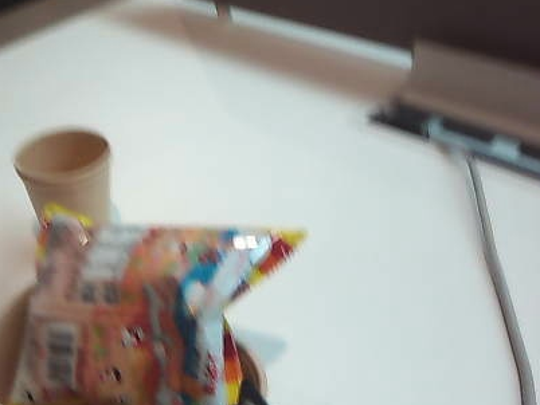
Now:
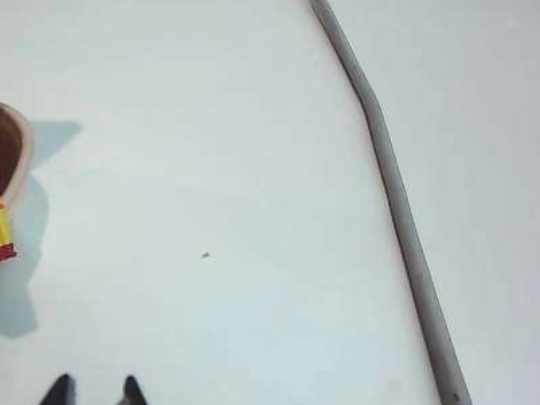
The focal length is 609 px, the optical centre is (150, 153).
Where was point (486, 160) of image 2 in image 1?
out of view
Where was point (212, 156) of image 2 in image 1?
[389, 394]
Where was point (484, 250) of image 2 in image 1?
out of view
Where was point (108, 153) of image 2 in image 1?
[307, 374]
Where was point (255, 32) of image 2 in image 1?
[432, 274]
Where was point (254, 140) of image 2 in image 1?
[424, 386]
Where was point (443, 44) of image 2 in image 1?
out of view
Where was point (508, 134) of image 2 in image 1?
out of view
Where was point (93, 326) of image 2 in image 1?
out of view
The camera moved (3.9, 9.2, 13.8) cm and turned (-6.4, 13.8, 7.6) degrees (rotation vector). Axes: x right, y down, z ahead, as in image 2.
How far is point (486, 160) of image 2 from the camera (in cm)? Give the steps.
In image 1: out of view, so can't triangulate
Depth ≈ 28.6 cm
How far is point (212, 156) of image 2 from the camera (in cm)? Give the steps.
In image 1: (389, 394)
Lens distortion: small
With the camera's turn undone = (389, 394) rotated by (6.4, -13.8, -7.6) degrees = (249, 285)
Shift in y = 285 − 156 = 129 px
Pixels from centre = 285 − 153 = 132 px
Depth = (focal length × move down − pixels from centre × move ahead) / shift = (609 × 9.2 − 132 × 13.8) / 129 = (5602.8 − 1821.6) / 129 = 3781.2 / 129 = 29.3 cm
